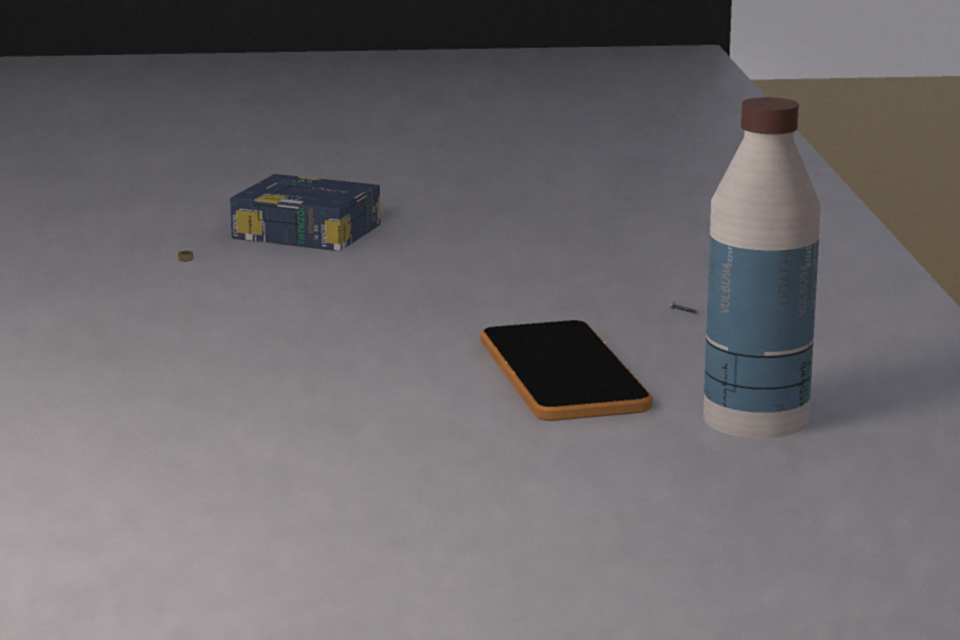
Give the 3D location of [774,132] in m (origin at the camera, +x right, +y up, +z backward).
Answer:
(0.154, 0.098, -1.099)

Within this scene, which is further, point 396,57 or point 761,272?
point 396,57

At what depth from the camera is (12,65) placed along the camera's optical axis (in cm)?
204.3

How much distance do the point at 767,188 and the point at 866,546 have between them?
0.665 feet

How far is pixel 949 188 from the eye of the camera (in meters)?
4.882

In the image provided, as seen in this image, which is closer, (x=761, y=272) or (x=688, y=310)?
(x=761, y=272)

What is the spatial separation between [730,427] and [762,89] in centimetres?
480.9

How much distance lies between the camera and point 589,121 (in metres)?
1.826

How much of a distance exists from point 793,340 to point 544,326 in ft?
0.683

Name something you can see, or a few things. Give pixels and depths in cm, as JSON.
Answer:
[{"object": "phone", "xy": [565, 370], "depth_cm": 121.7}, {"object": "box", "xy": [305, 212], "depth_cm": 146.5}]

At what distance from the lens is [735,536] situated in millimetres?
1022

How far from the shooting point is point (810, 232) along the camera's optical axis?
3.650 ft

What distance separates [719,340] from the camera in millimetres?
1135

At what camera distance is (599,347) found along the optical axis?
1.254 metres

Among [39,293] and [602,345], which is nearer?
[602,345]

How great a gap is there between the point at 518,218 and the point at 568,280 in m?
0.151

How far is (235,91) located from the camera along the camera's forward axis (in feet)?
6.352

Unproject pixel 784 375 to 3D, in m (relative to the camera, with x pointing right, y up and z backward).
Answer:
(0.164, -0.030, -1.131)
